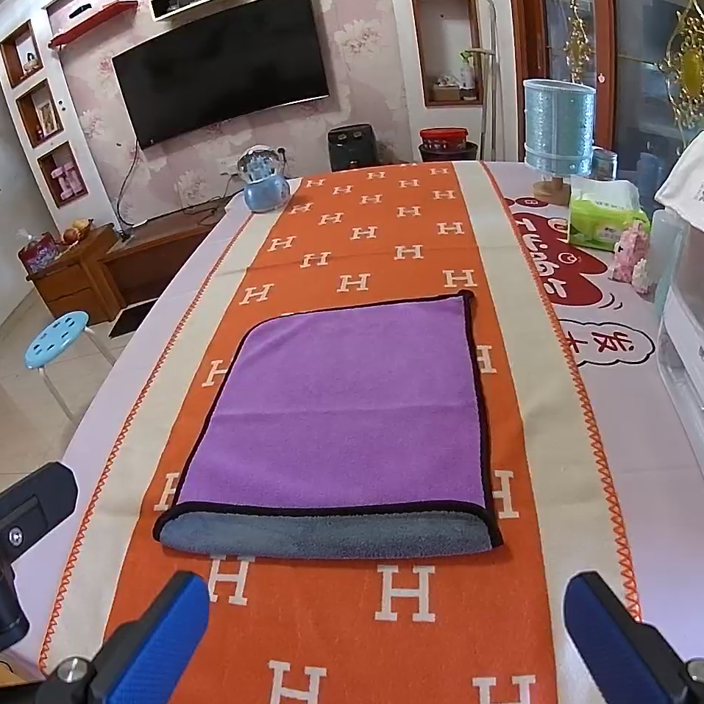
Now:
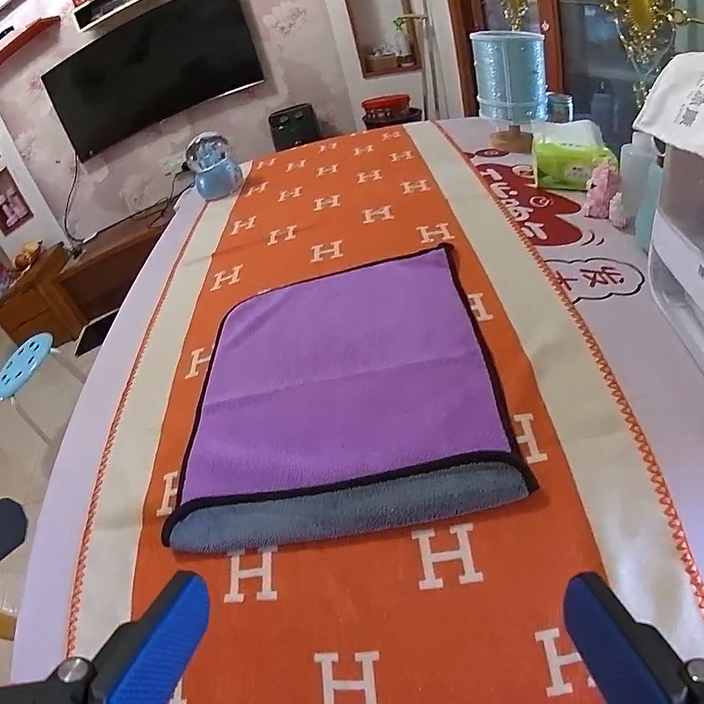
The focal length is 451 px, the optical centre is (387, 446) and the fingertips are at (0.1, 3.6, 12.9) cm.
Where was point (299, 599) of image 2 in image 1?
[266, 609]
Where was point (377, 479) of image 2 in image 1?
[355, 511]
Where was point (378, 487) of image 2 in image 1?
[355, 519]
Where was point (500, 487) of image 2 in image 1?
[466, 537]
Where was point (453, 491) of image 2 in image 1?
[422, 534]
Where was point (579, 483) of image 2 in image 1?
[544, 545]
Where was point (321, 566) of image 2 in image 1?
[290, 582]
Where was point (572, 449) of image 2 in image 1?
[545, 511]
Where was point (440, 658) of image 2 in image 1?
[381, 685]
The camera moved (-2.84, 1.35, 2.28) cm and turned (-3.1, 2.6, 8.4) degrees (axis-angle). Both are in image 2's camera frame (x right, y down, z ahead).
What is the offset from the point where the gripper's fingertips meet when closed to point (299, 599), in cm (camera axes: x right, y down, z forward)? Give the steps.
Match in image 1: (266, 609)
Lens distortion: too large to triangulate
Depth ≈ 30.8 cm
Right of the camera ≈ -6.3 cm
Down from the camera ≈ 11.1 cm
From the fingertips = (right, down, depth) − fingertips = (-6.3, 11.1, 30.8) − (0.1, 3.6, 12.9) = (-6.4, 7.5, 17.9) cm
If I closed now, would that point be between the fingertips? no
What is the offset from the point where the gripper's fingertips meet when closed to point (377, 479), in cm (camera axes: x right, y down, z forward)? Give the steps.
Match in image 1: (355, 511)
Lens distortion: small
Without the rotation = (355, 511) rotated by (3.1, -2.6, -8.4) degrees = (343, 492)
Parallax in x = 343 − 377 = -34 px
Pixels from centre = 343 − 387 = -44 px
Depth = (focal length × move right − pixels from centre × move ahead) / parallax = (451 × (-2.84) − (-44) × 2.28) / (-34) = (-1280.84 − (-100.32)) / (-34) = -1180.52 / (-34) = 34.7 cm
Right of the camera = (x − centre x) × depth / focal length = (377 − 387) × 34.7 / 451 = -0.8 cm
Down from the camera = (y − centre y) × depth / focal length = (479 − 446) × 34.7 / 451 = 2.5 cm
From the fingertips = (right, down, depth) − fingertips = (-0.8, 2.5, 34.7) − (0.1, 3.6, 12.9) = (-0.9, -1.1, 21.8) cm
If I closed now, would that point be between the fingertips? no
